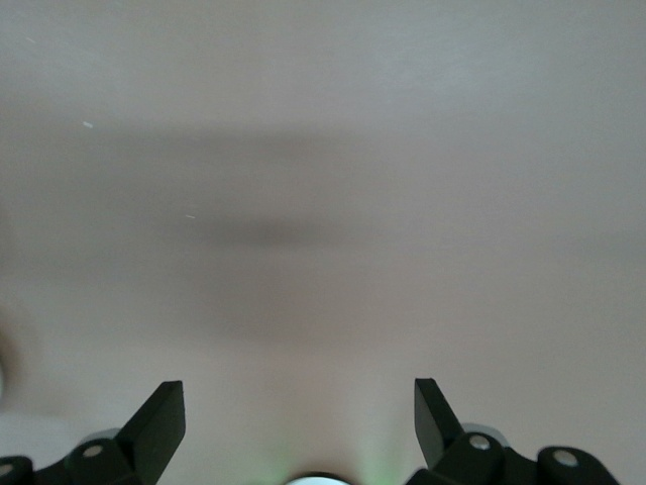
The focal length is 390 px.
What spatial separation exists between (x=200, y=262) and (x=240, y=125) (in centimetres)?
18.9

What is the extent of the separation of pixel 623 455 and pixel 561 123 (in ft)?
1.668

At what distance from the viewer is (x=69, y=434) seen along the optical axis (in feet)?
2.166

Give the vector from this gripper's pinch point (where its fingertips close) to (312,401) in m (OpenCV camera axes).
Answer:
(-0.009, 0.179, 0.427)

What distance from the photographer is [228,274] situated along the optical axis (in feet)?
1.725

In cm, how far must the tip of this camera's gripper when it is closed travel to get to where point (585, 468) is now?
10.3

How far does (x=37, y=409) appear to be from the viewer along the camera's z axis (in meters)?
0.643

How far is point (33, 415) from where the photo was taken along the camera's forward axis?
64.9cm

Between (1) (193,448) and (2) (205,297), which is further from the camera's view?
(1) (193,448)

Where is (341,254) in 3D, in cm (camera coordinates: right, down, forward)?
(2.1, 1.3, 50.3)

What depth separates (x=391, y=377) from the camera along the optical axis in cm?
56.4

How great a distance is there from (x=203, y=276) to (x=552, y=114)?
46.7 cm

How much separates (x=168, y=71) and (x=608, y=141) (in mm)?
500

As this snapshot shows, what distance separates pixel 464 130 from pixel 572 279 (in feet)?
0.779

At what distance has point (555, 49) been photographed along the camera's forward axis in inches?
15.84

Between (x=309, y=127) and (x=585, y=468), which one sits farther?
(x=309, y=127)

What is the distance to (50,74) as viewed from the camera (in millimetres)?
452

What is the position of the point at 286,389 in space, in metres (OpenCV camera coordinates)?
(-0.059, 0.219, 0.587)

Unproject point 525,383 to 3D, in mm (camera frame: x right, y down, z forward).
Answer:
(283, 197, 549)

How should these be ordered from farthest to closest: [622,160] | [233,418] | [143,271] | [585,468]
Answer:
1. [233,418]
2. [143,271]
3. [622,160]
4. [585,468]

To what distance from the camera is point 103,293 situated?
552mm

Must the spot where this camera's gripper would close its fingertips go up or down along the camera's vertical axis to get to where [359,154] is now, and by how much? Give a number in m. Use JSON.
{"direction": "up", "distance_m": 0.165}

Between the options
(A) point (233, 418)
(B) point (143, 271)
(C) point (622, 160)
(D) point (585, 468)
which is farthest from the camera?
(A) point (233, 418)

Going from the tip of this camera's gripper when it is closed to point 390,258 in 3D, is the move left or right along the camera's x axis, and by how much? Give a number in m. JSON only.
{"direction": "right", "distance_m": 0.093}

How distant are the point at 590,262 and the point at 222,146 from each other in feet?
1.552

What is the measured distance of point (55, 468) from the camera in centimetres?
10.5

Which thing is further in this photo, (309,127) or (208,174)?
(208,174)
